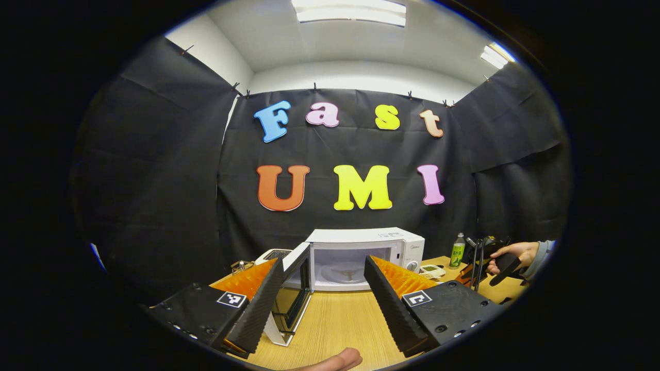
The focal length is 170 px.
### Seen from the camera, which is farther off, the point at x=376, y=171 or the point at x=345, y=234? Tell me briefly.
My answer is the point at x=376, y=171.

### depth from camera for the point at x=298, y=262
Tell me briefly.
I'd say 35.3 centimeters.

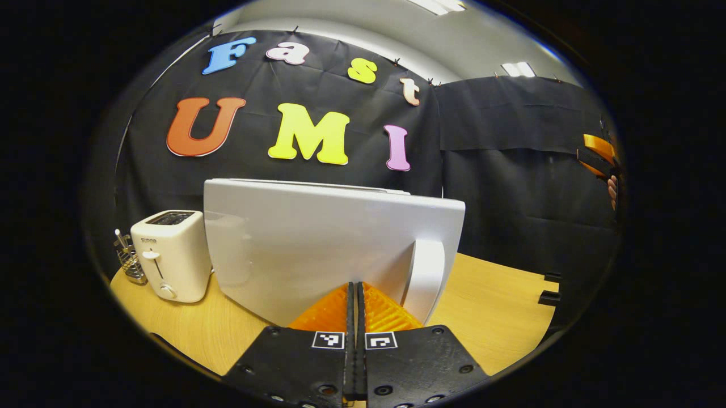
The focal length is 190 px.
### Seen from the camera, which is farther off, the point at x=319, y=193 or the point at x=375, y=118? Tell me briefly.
My answer is the point at x=375, y=118.

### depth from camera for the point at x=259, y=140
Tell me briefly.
I'd say 57.1 centimeters.

